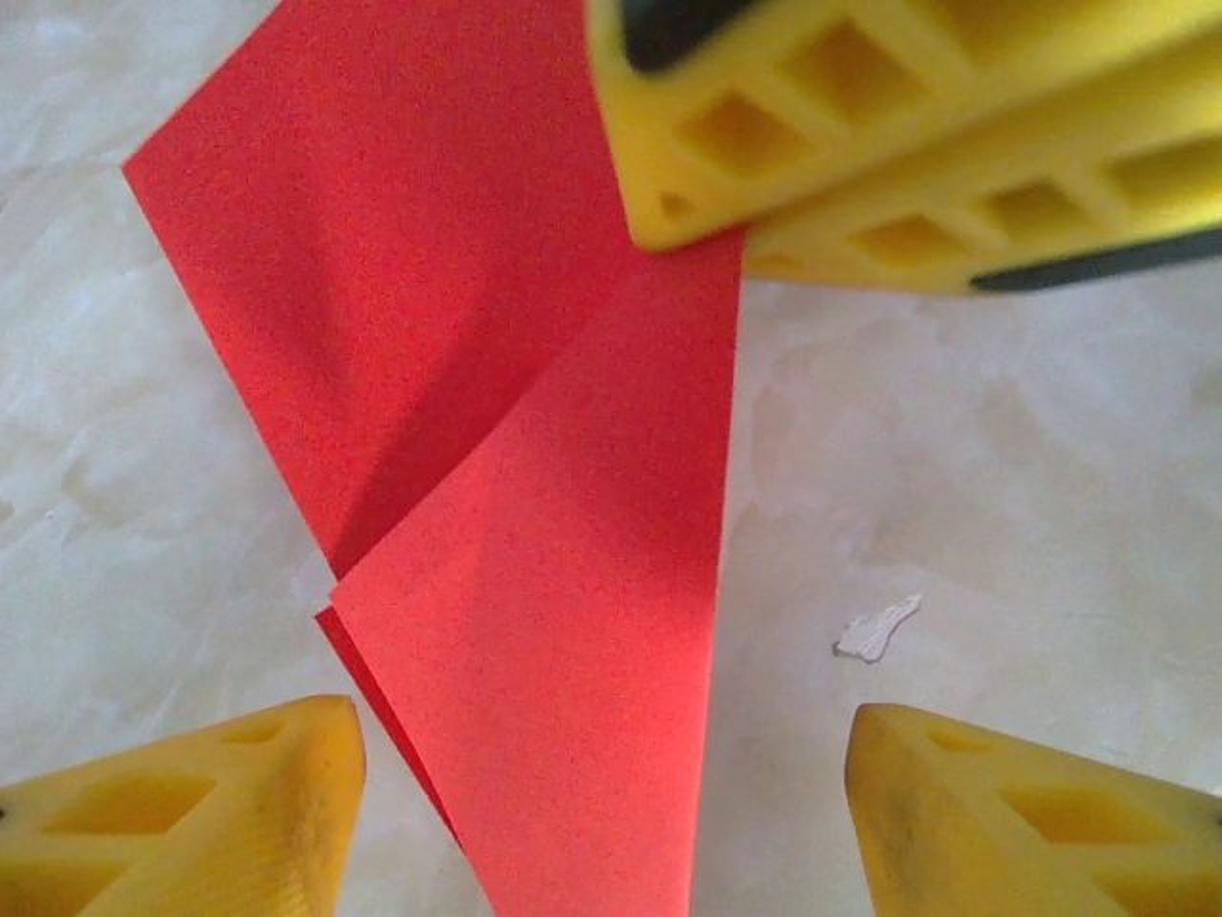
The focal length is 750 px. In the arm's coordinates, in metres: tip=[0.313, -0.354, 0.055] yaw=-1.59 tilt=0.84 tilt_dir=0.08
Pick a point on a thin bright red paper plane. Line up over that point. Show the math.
Thin bright red paper plane: pixel (558, 702)
Where the gripper would land: (604, 739)
Gap right in the picture ≈ -0.005 m
Gap up in the picture ≈ 0.004 m
Picture right, in the arm's axes = (cos(yaw), sin(yaw)) = (cos(-1.59), sin(-1.59)) = (-0.019, -1.000)
Picture up, in the arm's axes = (-sin(yaw), cos(yaw)) = (1.000, -0.019)
Move = gap right × picture right + gap up × picture up = -0.005 × (-0.019, -1.000) + 0.004 × (1.000, -0.019) = (0.004, 0.005) m
New position = tip + move = (0.313, -0.354) + (0.004, 0.005) = (0.317, -0.349) m
Length of the move = √(0.004² + 0.005²) = 0.006 m
Lined up before moving (within 0.02 m)? 0.006 < 0.02, so yes
